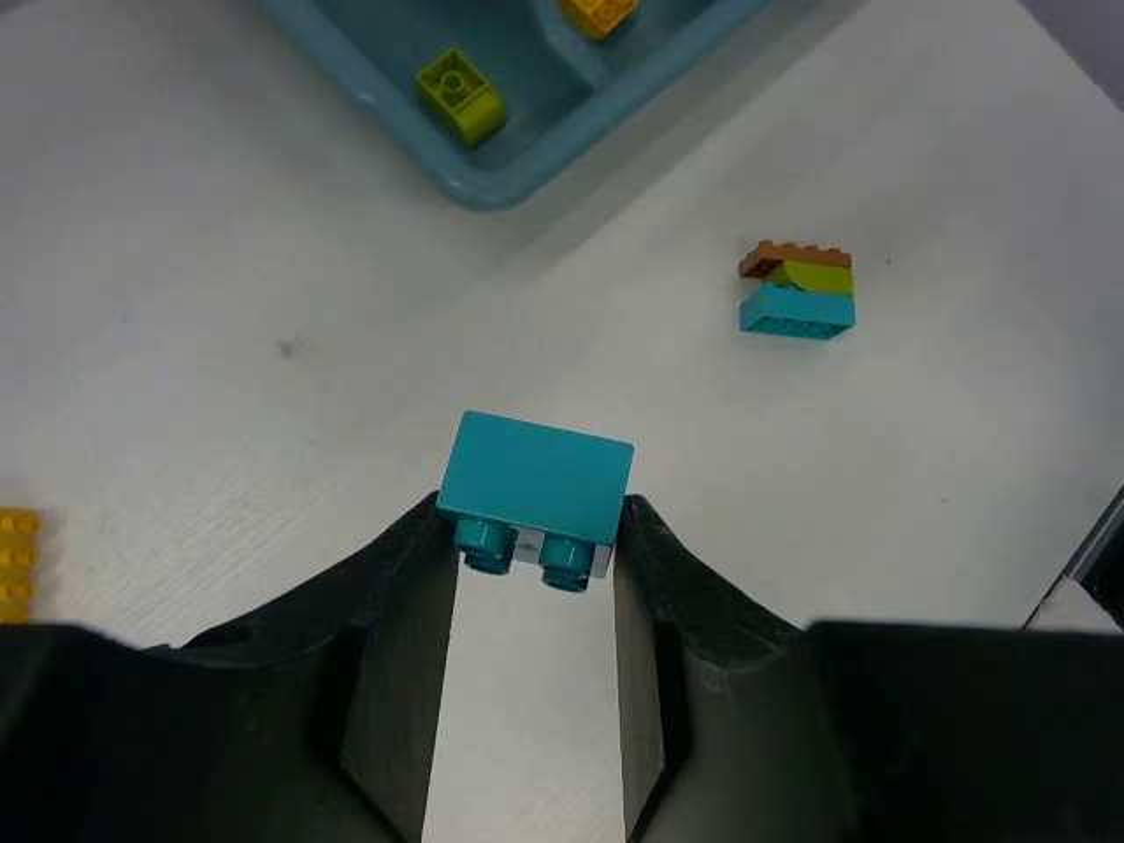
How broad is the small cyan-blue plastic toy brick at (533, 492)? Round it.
0.03 meters
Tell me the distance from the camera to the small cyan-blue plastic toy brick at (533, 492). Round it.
0.12 meters
